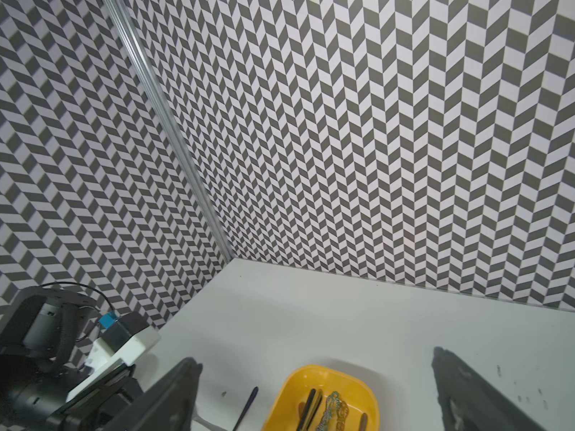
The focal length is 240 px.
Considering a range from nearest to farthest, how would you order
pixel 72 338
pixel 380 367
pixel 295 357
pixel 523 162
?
pixel 72 338, pixel 523 162, pixel 380 367, pixel 295 357

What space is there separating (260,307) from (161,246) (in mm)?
371

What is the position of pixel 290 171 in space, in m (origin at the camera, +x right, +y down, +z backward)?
(0.010, -0.104, -0.623)

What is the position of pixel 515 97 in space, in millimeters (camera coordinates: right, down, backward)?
(342, -165, -352)

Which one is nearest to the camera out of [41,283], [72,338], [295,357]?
[72,338]

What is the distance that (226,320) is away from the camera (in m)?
0.64

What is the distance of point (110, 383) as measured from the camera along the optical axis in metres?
0.29

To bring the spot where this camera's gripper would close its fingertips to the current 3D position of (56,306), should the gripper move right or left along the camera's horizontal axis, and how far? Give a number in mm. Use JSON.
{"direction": "left", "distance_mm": 282}

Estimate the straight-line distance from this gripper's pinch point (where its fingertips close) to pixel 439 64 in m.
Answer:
0.46

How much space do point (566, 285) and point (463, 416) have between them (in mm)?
589

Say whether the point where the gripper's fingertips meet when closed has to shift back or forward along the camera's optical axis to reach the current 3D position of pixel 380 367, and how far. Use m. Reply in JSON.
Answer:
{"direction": "forward", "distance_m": 0.352}

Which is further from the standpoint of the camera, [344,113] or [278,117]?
[278,117]

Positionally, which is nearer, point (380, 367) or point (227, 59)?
point (380, 367)

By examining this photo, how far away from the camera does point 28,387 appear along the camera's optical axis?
27.2 cm

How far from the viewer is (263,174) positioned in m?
0.67

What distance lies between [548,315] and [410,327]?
0.866 feet

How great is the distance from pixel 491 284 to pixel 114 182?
3.092 ft

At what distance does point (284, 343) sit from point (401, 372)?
245 mm

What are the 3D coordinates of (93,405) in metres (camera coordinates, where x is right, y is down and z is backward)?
(-0.214, 0.196, -0.270)

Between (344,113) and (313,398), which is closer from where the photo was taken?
(313,398)

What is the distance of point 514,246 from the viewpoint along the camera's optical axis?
1.438ft

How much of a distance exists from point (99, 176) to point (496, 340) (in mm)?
960

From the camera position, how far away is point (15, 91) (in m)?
0.53

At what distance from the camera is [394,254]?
22.66 inches

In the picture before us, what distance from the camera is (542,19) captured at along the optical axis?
0.31m

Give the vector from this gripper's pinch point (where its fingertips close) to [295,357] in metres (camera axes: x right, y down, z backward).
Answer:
(0.013, 0.230, -0.414)

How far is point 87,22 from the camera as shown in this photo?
62.0 centimetres
